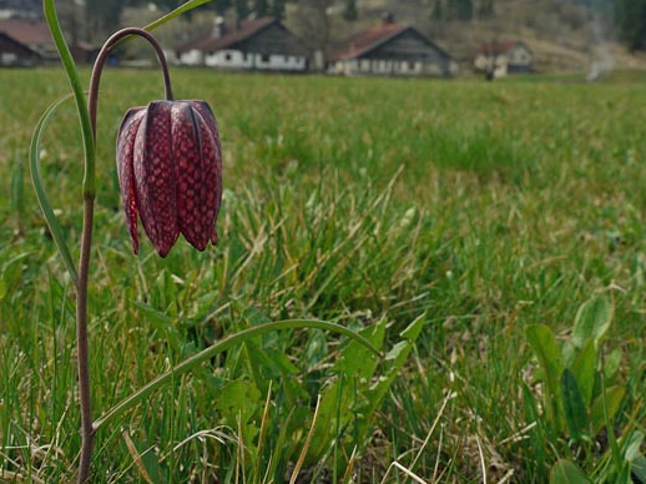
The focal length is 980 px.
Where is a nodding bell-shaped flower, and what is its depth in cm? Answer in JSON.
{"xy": [170, 172], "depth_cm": 25.5}
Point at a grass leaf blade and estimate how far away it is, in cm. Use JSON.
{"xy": [60, 35], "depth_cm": 22.9}
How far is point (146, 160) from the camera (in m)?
0.26
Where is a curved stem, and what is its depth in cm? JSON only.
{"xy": [86, 248], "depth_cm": 24.1}
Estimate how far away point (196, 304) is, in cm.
38.3
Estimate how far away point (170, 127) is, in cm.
25.4
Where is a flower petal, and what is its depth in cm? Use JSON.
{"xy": [156, 176], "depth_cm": 25.5}
